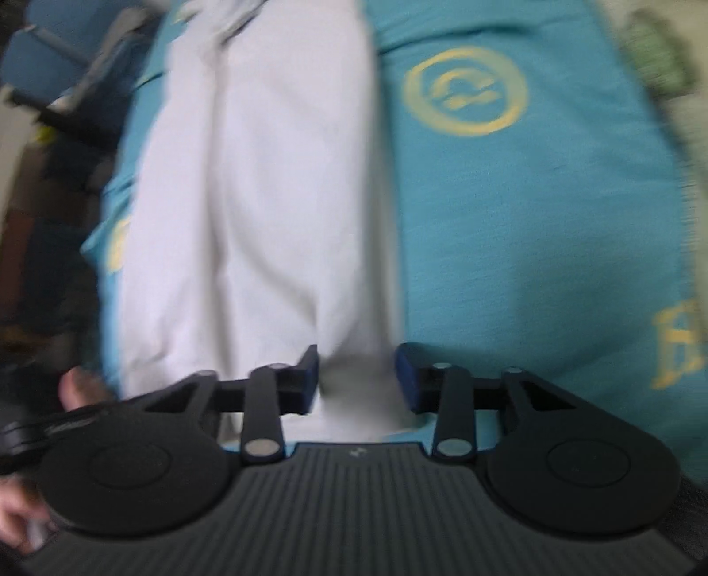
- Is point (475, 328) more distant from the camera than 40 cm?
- No.
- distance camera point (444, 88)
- Around 18.6 cm.
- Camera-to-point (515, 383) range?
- Around 7.8 cm.
